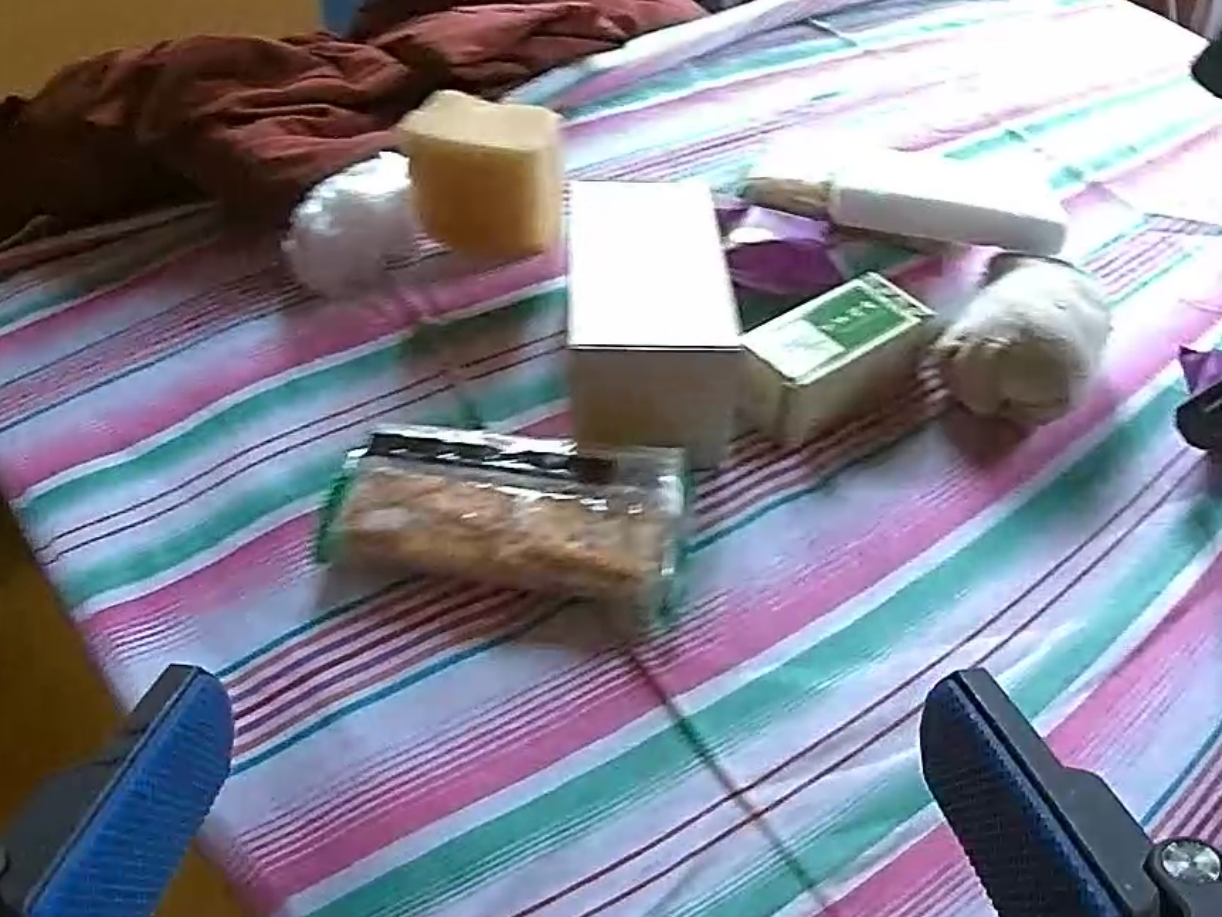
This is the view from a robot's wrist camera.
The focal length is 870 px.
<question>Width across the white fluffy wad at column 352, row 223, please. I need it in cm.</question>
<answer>About 5.7 centimetres.</answer>
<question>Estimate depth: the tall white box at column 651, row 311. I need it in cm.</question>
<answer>About 25.9 centimetres.</answer>
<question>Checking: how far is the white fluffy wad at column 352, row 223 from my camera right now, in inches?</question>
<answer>About 13.1 inches.</answer>
